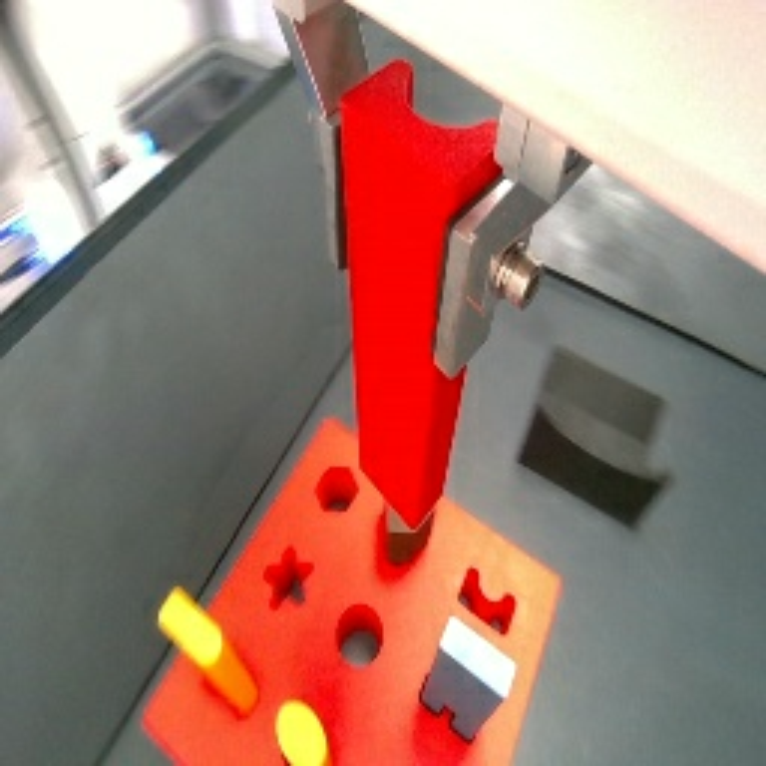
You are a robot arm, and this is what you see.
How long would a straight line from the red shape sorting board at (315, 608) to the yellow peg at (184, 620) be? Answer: Around 12.5 cm.
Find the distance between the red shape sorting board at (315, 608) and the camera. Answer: Depth: 36.4 cm.
